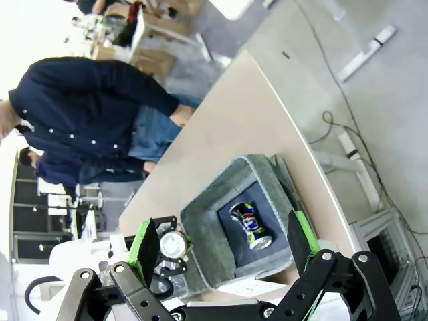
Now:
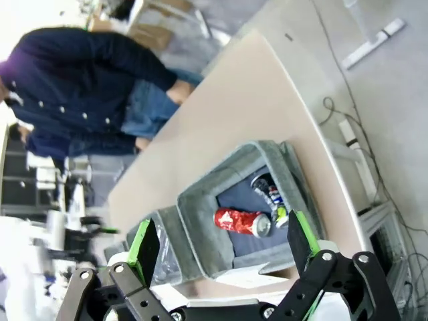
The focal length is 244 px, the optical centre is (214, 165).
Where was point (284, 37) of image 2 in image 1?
[281, 55]
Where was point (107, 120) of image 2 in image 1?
[115, 145]
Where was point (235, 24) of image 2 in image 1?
[234, 46]
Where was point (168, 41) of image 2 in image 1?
[171, 65]
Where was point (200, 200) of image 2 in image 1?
[202, 215]
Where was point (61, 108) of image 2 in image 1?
[71, 134]
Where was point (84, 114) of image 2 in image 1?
[93, 141]
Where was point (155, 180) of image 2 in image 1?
[161, 200]
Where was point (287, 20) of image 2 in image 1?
[283, 38]
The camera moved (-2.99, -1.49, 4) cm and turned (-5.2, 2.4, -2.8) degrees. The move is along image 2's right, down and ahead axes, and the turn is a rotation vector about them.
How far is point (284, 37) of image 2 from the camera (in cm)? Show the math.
Same point in image 1: (281, 55)
Lens distortion: too large to triangulate
Estimated depth: about 146.5 cm
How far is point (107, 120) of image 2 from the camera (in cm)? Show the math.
Same point in image 1: (115, 145)
Lens distortion: too large to triangulate
Estimated depth: about 86.9 cm
